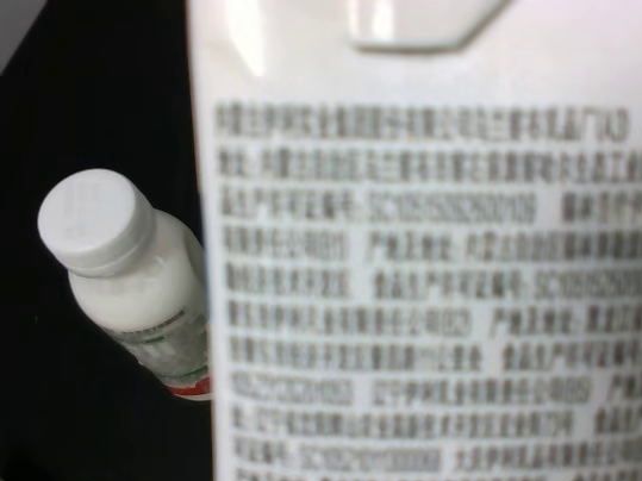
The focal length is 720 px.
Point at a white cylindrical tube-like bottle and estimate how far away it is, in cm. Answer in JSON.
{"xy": [133, 261], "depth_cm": 28.8}
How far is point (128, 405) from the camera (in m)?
0.392
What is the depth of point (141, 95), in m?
0.494
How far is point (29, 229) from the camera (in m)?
0.452
